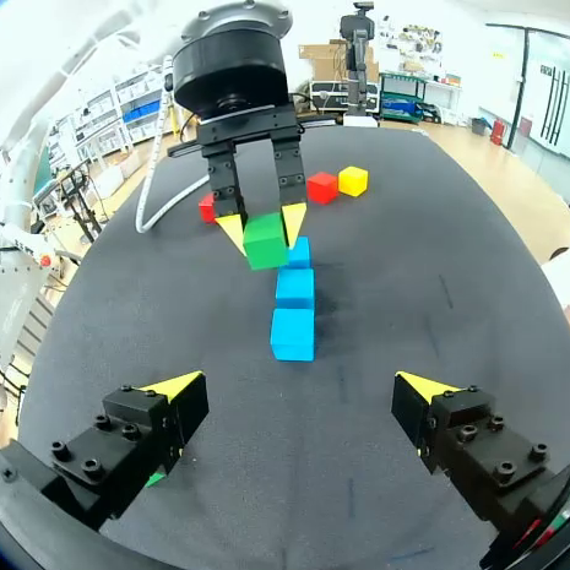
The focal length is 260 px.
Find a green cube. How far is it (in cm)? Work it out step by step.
Pixel: (265, 245)
Edges: (244, 246), (285, 238)
Size in pixels = √((285 - 244)² + (246 - 238)²) = 42 px
Physical size ≈ 3.1 cm
Depth = focal length · physical size / size in pixels = 260 · 3.1 / 42 = 19.2 cm
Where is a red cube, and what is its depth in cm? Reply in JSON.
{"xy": [321, 186], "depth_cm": 31.7}
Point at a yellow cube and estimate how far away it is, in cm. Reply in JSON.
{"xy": [354, 178], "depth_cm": 32.6}
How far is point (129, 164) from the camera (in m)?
2.40
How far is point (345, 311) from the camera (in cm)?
22.5
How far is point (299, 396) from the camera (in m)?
0.18
